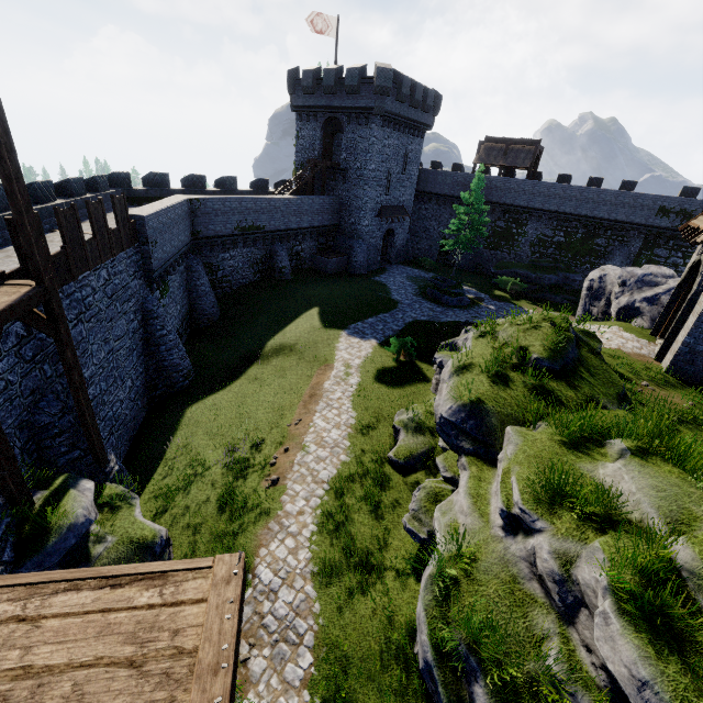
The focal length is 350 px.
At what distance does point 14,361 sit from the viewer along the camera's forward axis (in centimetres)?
908

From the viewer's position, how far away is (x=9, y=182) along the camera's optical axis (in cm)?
736

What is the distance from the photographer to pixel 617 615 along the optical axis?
14.9ft

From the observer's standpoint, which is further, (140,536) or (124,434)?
(124,434)

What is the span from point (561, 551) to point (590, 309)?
19.4 metres

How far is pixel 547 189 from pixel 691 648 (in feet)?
136

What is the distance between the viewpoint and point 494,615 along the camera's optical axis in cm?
577

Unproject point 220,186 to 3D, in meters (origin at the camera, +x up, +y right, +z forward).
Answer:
(13.92, -11.05, 29.59)

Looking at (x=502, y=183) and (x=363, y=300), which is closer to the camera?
(x=363, y=300)

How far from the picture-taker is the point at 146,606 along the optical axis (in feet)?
11.2

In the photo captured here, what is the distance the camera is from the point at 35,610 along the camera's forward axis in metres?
3.28

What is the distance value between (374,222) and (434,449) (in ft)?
93.2

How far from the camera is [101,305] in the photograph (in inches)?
524

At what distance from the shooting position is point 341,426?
14508mm

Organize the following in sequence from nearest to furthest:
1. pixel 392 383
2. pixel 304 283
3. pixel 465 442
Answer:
pixel 465 442 < pixel 392 383 < pixel 304 283

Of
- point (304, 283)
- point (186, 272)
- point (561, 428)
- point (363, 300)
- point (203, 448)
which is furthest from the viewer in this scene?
point (304, 283)

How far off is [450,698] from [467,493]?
343 cm

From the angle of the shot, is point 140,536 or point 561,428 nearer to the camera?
point 561,428

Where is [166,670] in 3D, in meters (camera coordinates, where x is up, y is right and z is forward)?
(-2.72, -1.58, 3.00)

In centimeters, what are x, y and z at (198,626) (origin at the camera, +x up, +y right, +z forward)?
(-258, -144, 330)

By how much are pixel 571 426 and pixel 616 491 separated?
1.72 meters

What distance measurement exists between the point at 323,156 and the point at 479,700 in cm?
3941

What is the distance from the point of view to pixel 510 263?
37562mm
